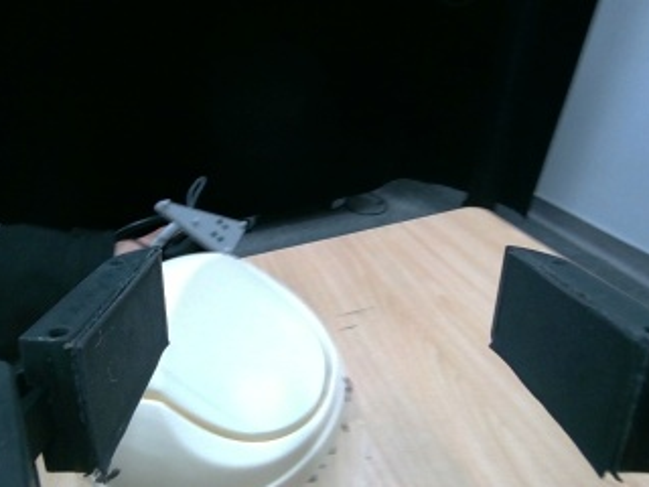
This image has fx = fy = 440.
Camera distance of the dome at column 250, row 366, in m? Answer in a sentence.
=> The image puts the dome at column 250, row 366 at a depth of 0.19 meters.
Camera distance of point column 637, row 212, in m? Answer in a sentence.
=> The image puts point column 637, row 212 at a depth of 1.48 meters.
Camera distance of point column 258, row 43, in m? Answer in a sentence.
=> The image puts point column 258, row 43 at a depth of 1.25 meters.
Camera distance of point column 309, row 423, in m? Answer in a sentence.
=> The image puts point column 309, row 423 at a depth of 0.19 meters.
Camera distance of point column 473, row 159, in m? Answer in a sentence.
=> The image puts point column 473, row 159 at a depth of 1.63 meters.
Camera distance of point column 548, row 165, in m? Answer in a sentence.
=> The image puts point column 548, row 165 at a depth of 1.74 meters.
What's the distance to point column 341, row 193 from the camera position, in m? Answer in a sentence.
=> From the viewpoint of this photo, point column 341, row 193 is 1.68 meters away.
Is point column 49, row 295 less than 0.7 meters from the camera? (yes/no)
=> Yes.
